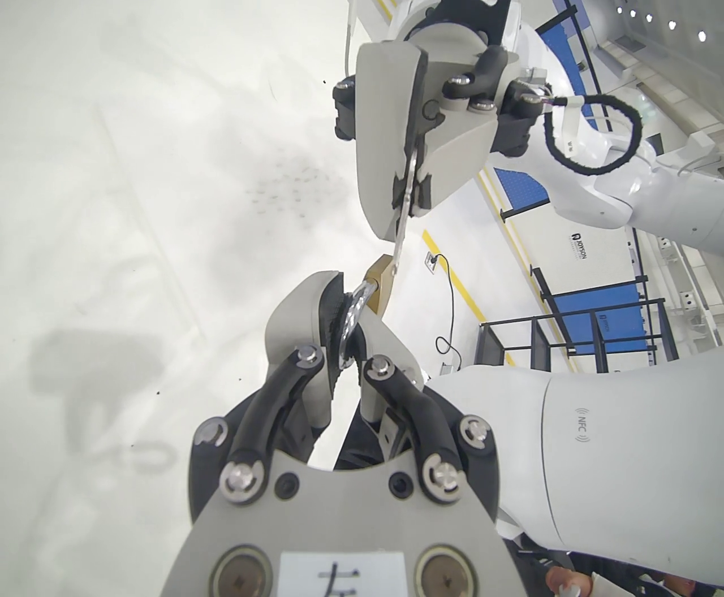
measured depth of the spot at pixel 481,357: 201cm
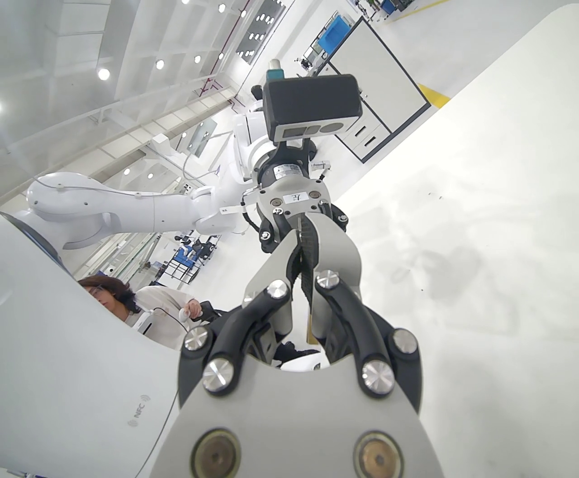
measured depth of the high ceiling near 135,50: 332cm
